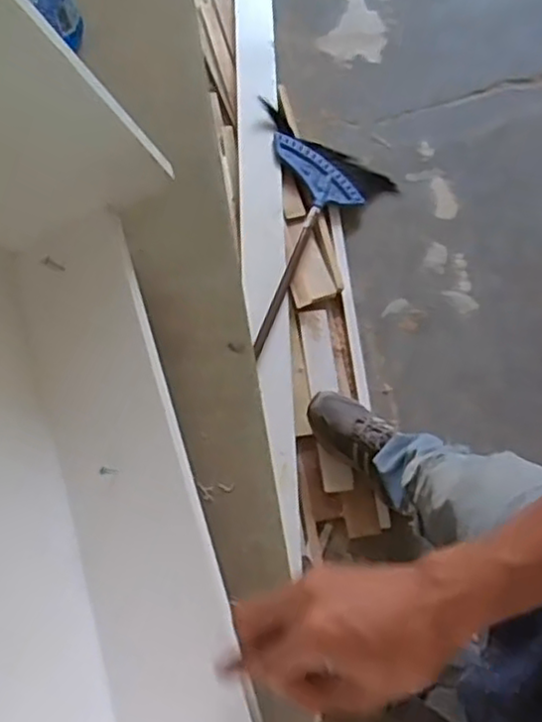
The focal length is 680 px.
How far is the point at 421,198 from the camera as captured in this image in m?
1.515

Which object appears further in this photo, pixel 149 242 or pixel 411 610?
pixel 149 242

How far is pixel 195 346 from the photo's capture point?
0.589 m

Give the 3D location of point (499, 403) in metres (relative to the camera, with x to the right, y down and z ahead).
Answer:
(0.444, 0.083, 1.384)

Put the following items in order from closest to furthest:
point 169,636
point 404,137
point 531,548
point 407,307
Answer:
point 531,548
point 169,636
point 407,307
point 404,137

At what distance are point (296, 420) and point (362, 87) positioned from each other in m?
0.839

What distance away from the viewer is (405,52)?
166.2 centimetres

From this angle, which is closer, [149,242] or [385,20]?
[149,242]

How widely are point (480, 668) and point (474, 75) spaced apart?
60.16 inches

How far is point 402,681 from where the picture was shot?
40.0 cm

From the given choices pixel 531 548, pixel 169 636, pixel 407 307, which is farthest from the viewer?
pixel 407 307

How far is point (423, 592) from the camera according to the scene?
42.0cm

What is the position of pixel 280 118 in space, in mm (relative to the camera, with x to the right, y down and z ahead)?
(19, -541, 1531)

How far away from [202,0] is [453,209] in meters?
0.812

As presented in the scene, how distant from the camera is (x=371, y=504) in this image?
129.2cm

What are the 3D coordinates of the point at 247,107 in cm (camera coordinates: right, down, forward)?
(-5.5, -57.3, 154.3)

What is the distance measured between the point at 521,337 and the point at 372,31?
847mm

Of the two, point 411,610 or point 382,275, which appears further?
point 382,275

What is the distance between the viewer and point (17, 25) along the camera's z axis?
404 mm

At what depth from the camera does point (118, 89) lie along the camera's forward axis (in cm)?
65.7

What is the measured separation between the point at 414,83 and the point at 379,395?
775 millimetres

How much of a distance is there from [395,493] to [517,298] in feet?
1.815

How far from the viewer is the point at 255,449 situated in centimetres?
56.6
